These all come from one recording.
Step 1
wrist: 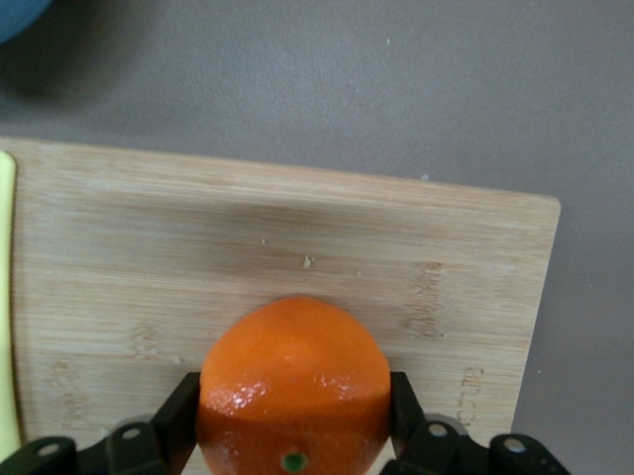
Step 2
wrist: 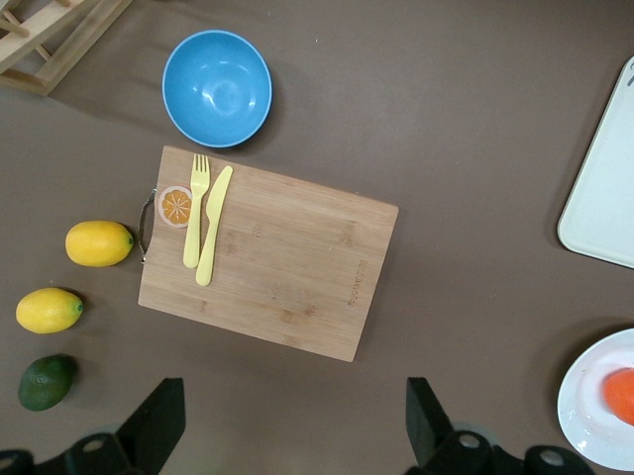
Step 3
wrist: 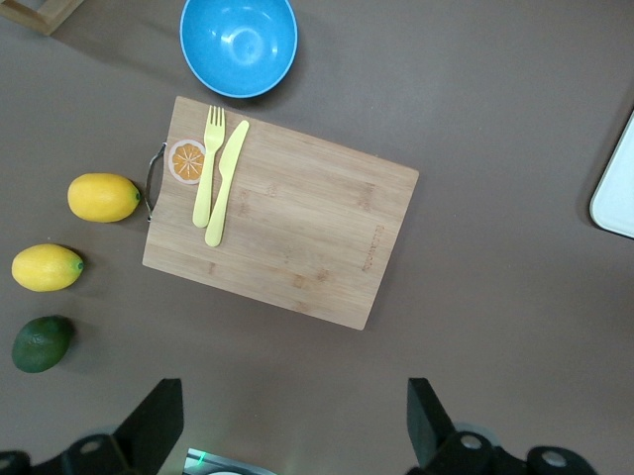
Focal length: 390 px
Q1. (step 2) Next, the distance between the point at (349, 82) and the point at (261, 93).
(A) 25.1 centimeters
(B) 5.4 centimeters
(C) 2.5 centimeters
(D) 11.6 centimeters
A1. D

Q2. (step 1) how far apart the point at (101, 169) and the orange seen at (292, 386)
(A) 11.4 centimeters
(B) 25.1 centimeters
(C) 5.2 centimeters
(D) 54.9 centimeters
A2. A

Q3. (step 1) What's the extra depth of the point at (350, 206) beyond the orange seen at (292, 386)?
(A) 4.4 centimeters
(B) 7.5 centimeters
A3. A

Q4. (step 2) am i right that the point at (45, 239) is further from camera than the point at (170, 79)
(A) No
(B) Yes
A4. B

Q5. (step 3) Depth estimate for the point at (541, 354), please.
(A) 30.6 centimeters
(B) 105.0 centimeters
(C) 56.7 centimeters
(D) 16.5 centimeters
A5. C

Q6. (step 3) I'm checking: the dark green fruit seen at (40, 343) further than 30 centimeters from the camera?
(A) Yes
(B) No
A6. A

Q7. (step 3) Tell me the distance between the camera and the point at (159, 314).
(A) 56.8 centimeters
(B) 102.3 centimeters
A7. A

